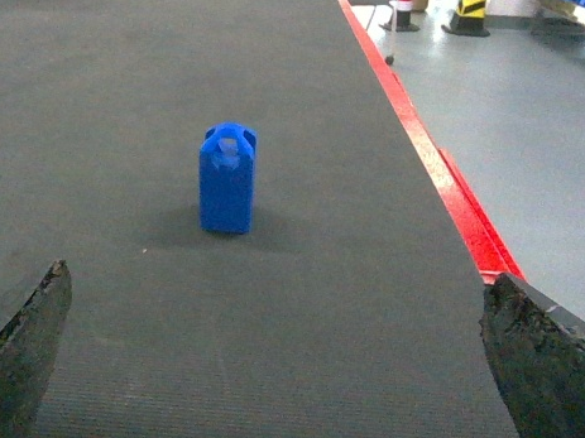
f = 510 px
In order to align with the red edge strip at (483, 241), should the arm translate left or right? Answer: right
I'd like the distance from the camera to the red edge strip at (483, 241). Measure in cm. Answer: 45.5
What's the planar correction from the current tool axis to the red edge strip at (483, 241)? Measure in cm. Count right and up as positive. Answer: (21.3, -21.5)
